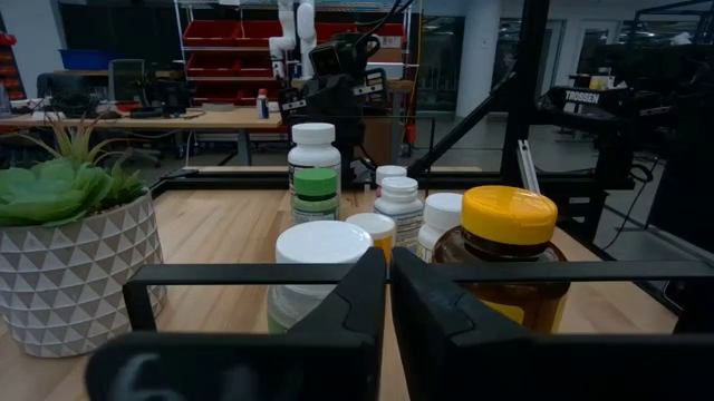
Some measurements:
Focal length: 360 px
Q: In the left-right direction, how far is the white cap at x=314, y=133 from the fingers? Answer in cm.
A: 6.4 centimeters to the left or so.
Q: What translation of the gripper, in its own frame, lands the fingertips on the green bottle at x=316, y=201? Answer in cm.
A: The gripper should go 5.3 centimeters to the left, 6.3 centimeters down and 23.8 centimeters forward.
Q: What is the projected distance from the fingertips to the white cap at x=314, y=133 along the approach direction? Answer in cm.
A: Roughly 32.7 centimeters.
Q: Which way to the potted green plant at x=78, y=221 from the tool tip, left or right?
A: Left, that's it.
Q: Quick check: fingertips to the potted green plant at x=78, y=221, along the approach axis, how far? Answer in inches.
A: I'd say 6.6 inches.
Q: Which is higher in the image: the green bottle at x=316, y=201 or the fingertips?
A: The green bottle at x=316, y=201 is higher in the image.
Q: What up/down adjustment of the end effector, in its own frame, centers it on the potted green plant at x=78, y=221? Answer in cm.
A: Shift 5.6 centimeters down.
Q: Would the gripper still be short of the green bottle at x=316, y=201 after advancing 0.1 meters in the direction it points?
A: Yes.
